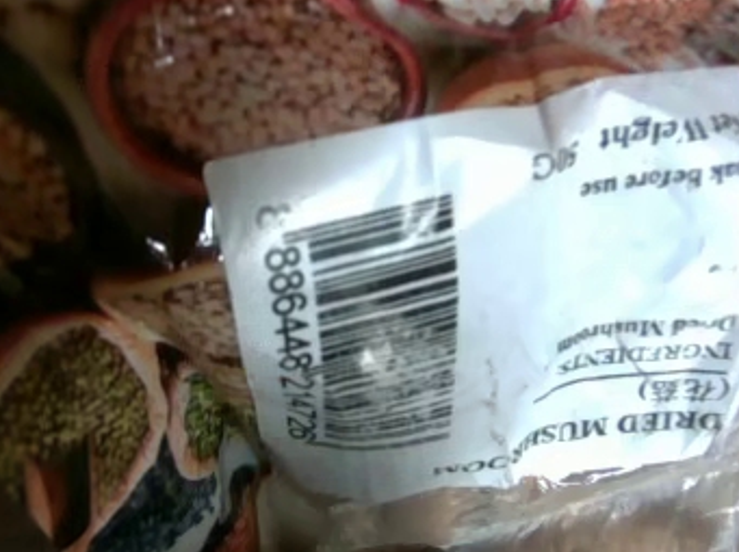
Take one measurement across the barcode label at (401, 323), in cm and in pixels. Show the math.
True size ≈ 1.5 cm
Edge pixels: (317, 336), (455, 316)
Apparent size = √((455 - 317)² + (336 - 316)²) = 139 px
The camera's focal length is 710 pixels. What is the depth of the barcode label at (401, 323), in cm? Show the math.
Depth = focal length · true size / apparent size = 710 · 1.5 / 139 = 7.7 cm
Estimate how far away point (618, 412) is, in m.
0.085
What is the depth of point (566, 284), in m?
0.075
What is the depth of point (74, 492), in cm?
7.3
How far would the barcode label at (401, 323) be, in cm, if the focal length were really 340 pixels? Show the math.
Depth = focal length · true size / apparent size = 340 · 1.5 / 139 = 3.7 cm
